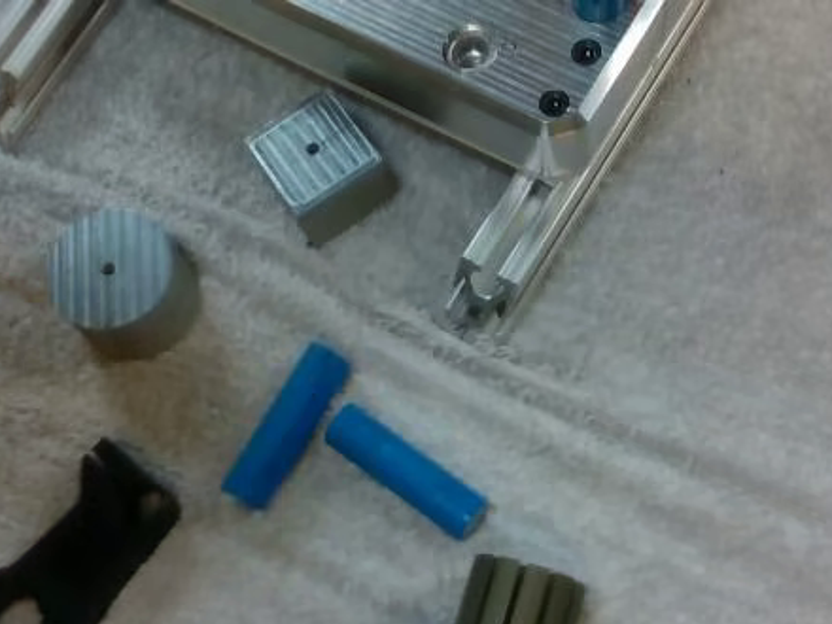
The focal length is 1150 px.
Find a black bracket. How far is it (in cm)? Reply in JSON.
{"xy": [74, 572], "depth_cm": 42.1}
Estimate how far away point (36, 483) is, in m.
0.45
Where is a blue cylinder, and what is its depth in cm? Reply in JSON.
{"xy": [356, 433], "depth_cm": 42.1}
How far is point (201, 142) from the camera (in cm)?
47.6
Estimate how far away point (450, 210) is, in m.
0.46
